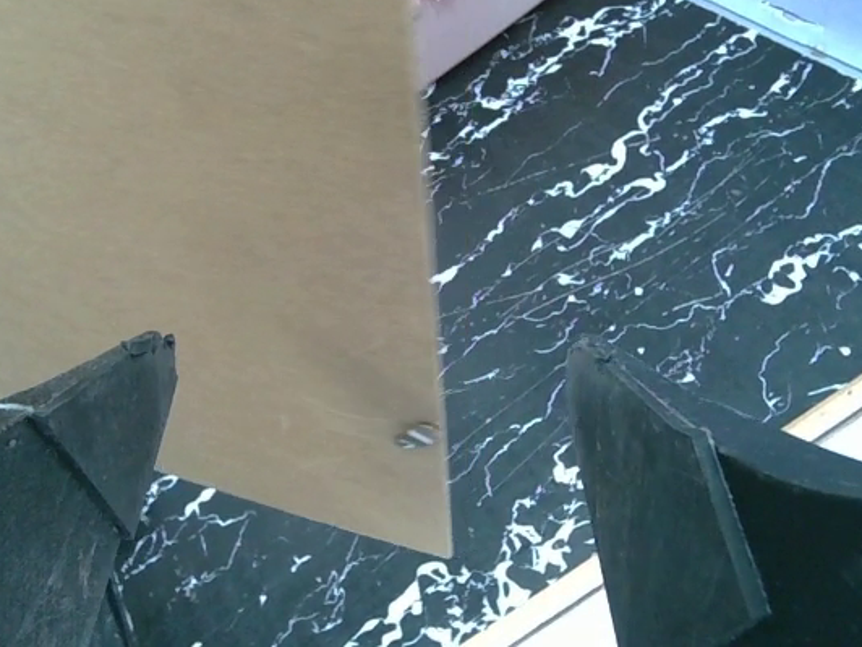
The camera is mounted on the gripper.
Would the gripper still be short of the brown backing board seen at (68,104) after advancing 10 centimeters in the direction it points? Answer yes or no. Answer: No.
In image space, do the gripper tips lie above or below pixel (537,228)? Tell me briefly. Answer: The gripper tips appear below pixel (537,228) in the shot.
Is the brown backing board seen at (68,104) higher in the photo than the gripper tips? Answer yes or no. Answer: Yes.
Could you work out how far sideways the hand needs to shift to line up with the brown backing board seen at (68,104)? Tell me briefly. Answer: Around 6.7 centimeters left.
